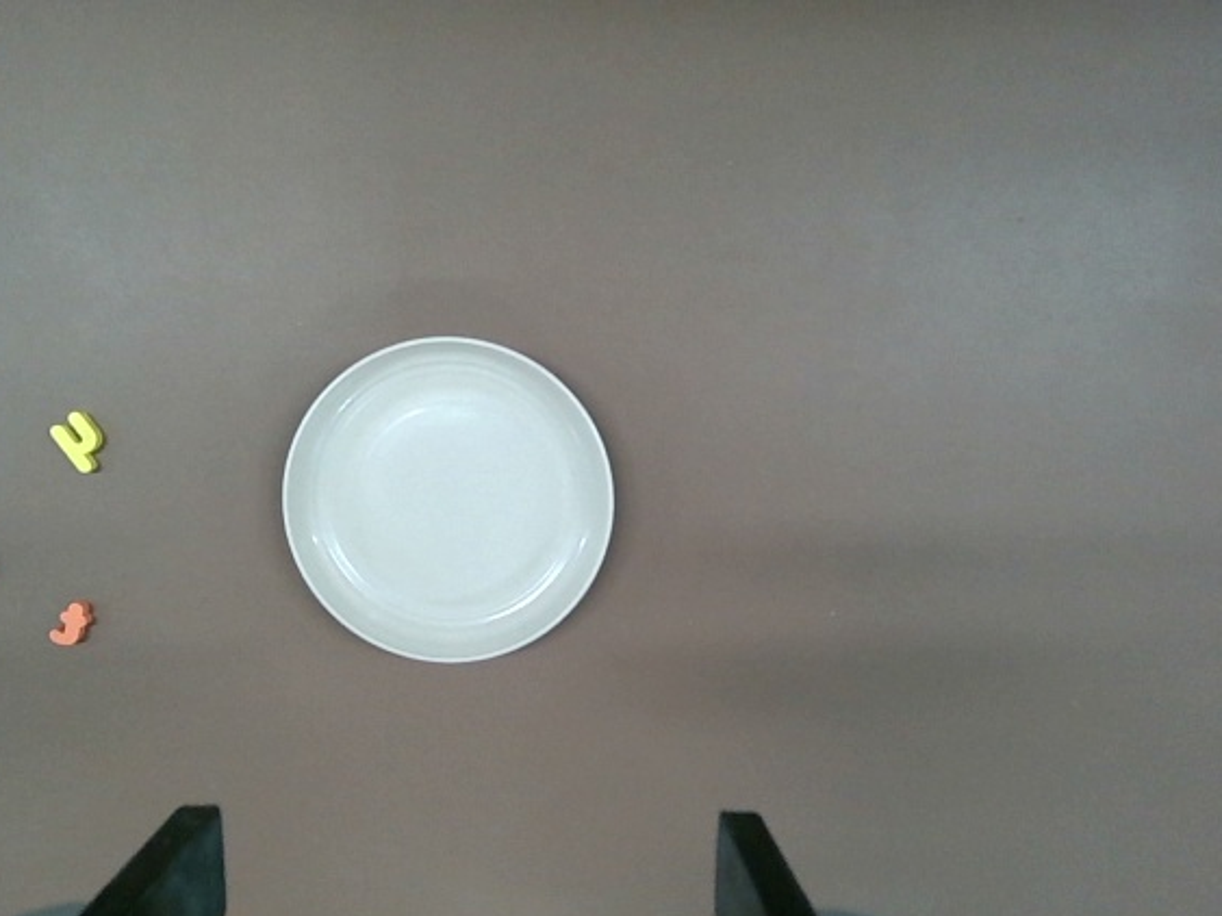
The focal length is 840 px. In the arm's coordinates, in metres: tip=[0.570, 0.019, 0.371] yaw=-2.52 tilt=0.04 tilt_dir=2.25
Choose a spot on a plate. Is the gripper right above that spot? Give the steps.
Plate: pixel (448, 487)
Spot straight below the gripper: (508, 526)
Gap right in the image: about -0.036 m
Gap up in the image: about 0.025 m
Image right, in the arm's axes = (cos(yaw), sin(yaw)) = (cos(-2.52), sin(-2.52)) = (-0.813, -0.582)
Image up, in the arm's axes = (-sin(yaw), cos(yaw)) = (0.582, -0.813)
Move = gap right * image right + gap up * image up = -0.036 * (-0.813, -0.582) + 0.025 * (0.582, -0.813) = (0.044, 0.001) m
Target = tip + move = (0.570, 0.019) + (0.044, 0.001) = (0.614, 0.020) m
Distance to move = sqrt(0.044^2 + 0.001^2) = 0.044 m
Lined up (within 0.02 m)? 0.044 >= 0.02, so no
